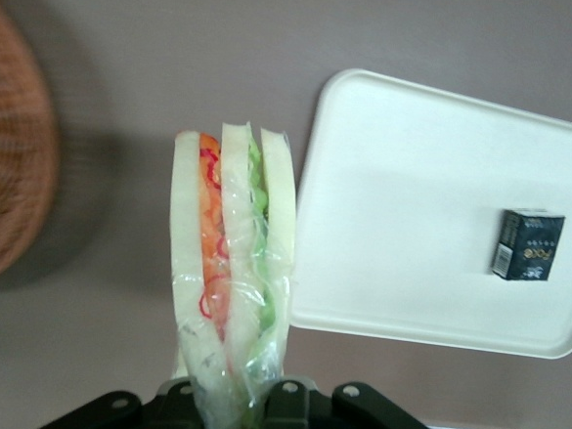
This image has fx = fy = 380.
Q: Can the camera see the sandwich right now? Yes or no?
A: yes
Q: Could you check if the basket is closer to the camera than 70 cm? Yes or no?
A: yes
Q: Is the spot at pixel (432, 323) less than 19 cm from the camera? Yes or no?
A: no
